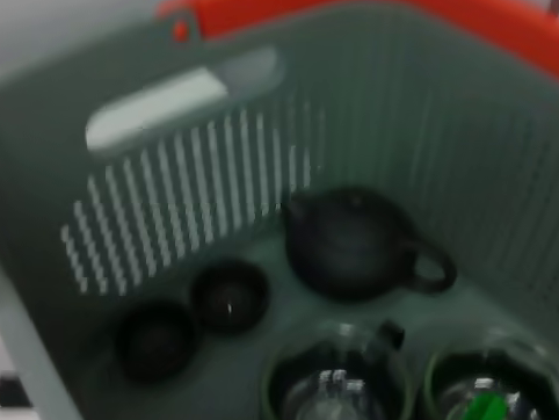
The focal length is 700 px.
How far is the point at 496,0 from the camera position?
0.335 m

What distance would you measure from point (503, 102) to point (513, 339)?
141 mm

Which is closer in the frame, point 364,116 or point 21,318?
point 21,318

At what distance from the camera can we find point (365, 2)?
375 millimetres

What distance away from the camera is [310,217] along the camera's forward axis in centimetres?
44.6

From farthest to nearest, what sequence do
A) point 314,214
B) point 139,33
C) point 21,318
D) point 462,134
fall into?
point 314,214
point 462,134
point 139,33
point 21,318

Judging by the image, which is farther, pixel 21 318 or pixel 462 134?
pixel 462 134

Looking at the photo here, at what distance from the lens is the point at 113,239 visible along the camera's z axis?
392 mm

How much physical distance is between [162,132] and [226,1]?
0.247 feet

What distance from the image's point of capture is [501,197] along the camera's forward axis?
1.279 feet

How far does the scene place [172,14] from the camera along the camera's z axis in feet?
1.083

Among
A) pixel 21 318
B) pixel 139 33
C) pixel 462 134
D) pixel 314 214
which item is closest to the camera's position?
pixel 21 318

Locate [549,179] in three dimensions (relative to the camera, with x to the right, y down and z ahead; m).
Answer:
(0.137, -0.016, 0.355)

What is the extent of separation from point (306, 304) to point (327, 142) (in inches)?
4.17

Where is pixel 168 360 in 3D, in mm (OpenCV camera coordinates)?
(-65, 89, 421)

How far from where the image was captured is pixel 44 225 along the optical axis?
34.7 centimetres

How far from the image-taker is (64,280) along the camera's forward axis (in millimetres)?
379

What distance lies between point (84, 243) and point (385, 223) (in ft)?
0.595

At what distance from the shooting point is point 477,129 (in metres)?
0.376

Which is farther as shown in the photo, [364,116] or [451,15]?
[364,116]

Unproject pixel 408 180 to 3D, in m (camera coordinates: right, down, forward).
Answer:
(0.083, -0.019, 0.450)

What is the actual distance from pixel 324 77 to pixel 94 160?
0.444 feet

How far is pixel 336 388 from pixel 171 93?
12.60 inches
